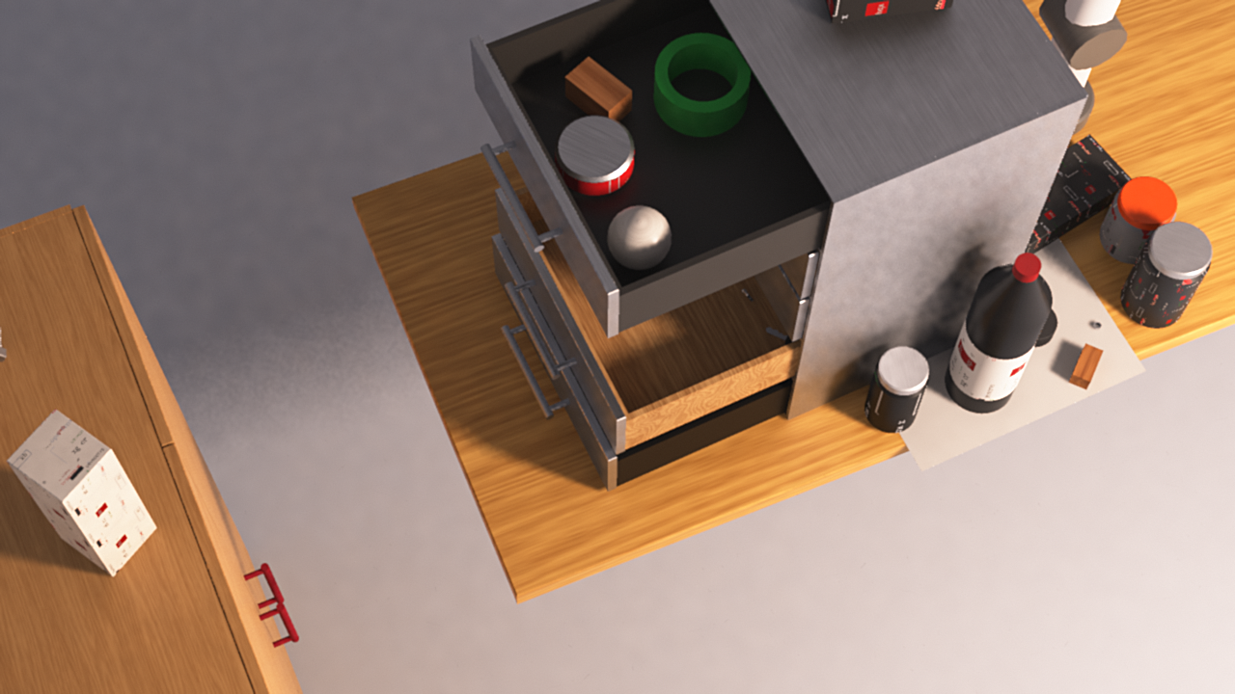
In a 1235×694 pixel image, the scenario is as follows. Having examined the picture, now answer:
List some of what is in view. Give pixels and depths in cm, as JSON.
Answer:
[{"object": "jar", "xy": [1166, 275], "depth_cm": 235.4}]

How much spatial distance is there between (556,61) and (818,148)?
336 mm

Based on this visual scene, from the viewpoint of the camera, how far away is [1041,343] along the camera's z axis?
244.9 cm

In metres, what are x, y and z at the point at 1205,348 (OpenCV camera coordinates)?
(1.038, 0.003, 3.378)

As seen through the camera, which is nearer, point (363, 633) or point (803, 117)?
point (803, 117)

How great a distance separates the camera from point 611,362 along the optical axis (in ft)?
7.60

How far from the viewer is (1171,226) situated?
2371mm

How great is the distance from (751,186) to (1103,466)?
144.9 cm

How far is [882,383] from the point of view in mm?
2304

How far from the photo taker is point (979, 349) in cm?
227.8

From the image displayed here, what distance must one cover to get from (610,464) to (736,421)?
18.0 cm

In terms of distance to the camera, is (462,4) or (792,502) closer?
(792,502)

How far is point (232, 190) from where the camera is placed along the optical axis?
3506 millimetres

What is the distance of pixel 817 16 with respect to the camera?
2032mm

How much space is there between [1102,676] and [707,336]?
1169 millimetres

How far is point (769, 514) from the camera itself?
10.603 feet

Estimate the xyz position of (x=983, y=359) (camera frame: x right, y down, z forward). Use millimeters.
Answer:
(438, 14, 2289)

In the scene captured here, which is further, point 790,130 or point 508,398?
point 508,398
